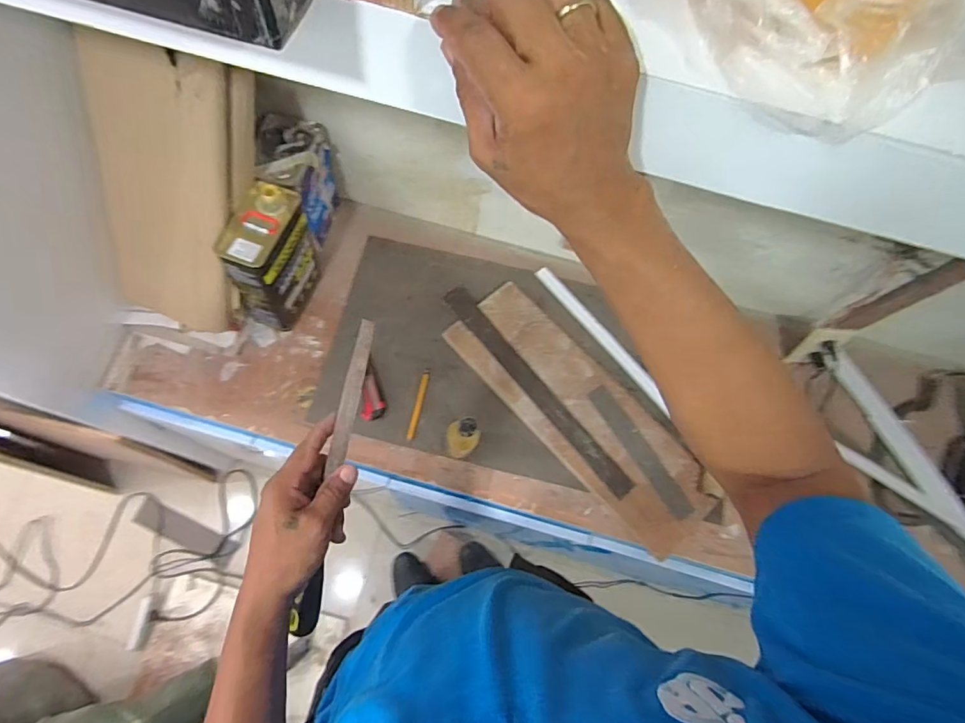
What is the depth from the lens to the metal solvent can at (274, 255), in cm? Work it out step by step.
Opposite edges: (268, 181), (269, 327)
Physical size parallel to the image plane: about 28.3 cm
Apparent size = sqrt((269 - 268)^2 + (327 - 181)^2) = 146 px
Focal length: about 500 px
Depth = focal length * physical size / apparent size = 500 * 28.3 / 146 = 96.9 cm
